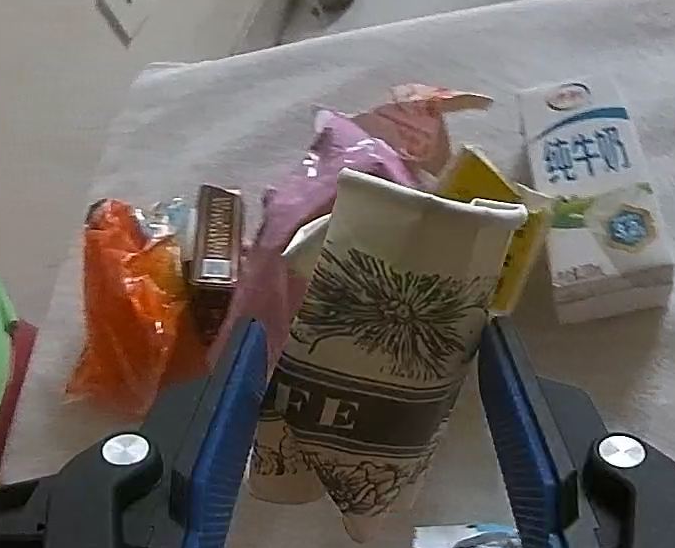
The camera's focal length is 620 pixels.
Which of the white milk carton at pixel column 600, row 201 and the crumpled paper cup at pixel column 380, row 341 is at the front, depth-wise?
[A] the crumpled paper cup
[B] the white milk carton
A
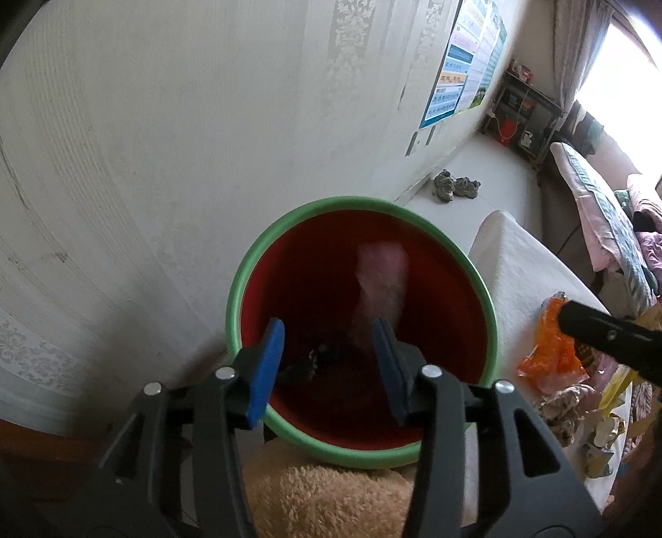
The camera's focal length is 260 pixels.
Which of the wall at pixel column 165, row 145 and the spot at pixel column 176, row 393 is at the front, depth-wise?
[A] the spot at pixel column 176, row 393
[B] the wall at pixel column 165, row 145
A
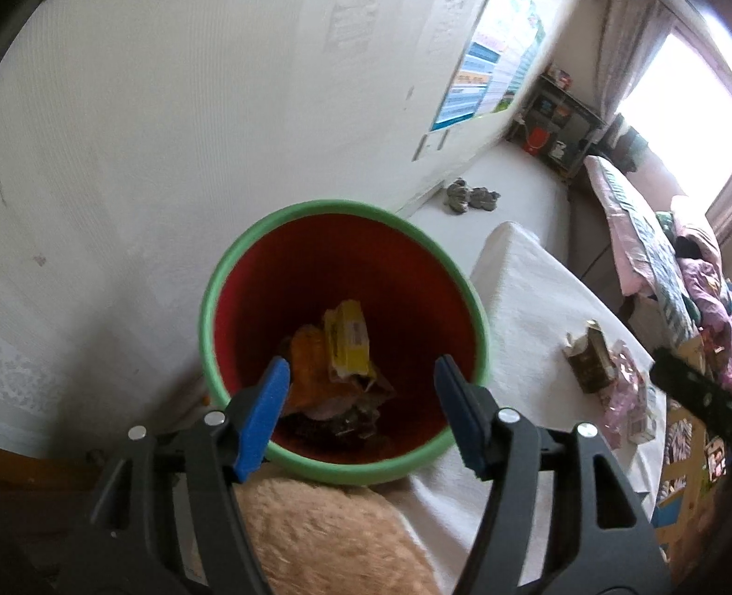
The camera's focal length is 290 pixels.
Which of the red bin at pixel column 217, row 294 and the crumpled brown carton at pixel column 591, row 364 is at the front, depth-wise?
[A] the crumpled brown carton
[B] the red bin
B
